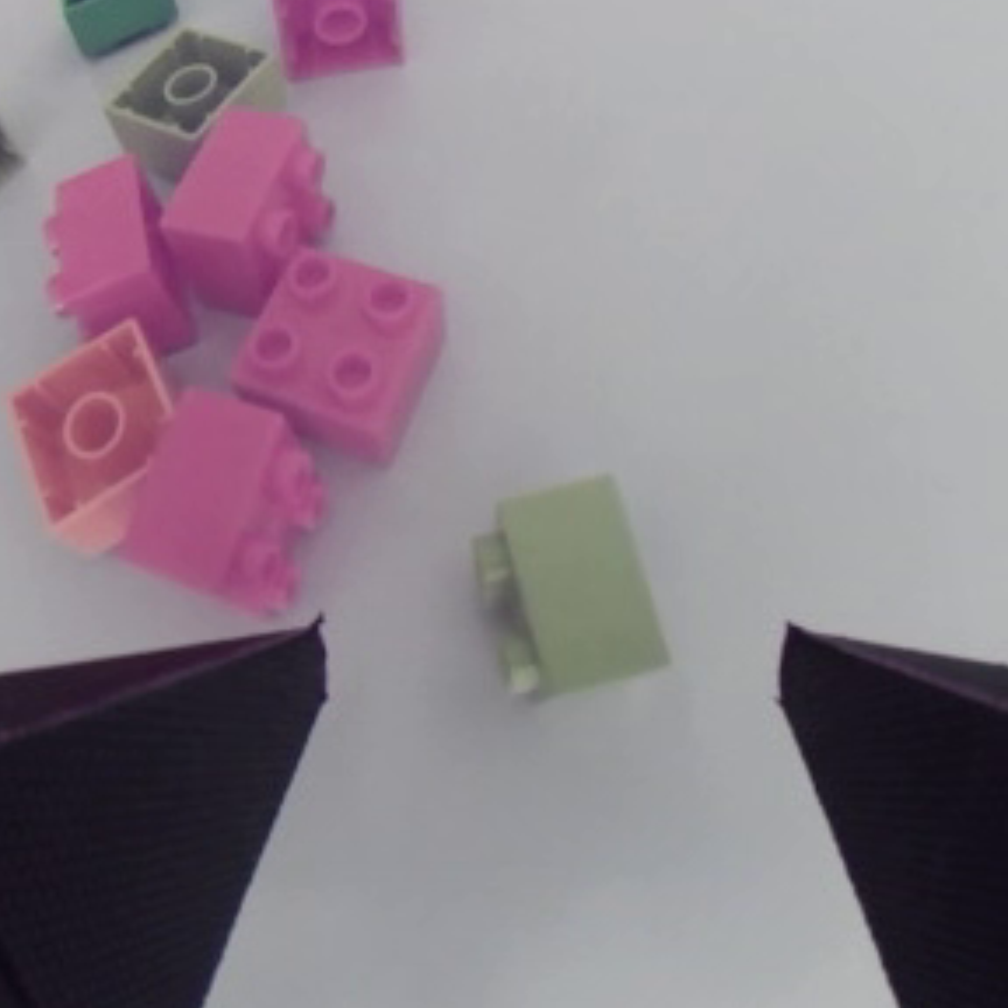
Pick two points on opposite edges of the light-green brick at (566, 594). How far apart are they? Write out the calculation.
Actual span ~ 3.0 cm
Edges: (537, 495), (593, 682)
Span in the image = sqrt((593 - 537)**2 + (682 - 495)**2) = 195 px
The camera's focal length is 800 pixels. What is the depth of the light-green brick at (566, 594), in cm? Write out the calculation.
Depth = focal length * actual span / span in the image = 800 * 3.0 / 195 = 12.3 cm
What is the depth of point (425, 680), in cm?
13.9
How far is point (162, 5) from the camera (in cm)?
18.2
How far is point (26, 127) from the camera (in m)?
0.175
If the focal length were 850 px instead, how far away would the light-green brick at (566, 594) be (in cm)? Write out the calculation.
Depth = focal length * actual span / span in the image = 850 * 3.0 / 195 = 13.1 cm
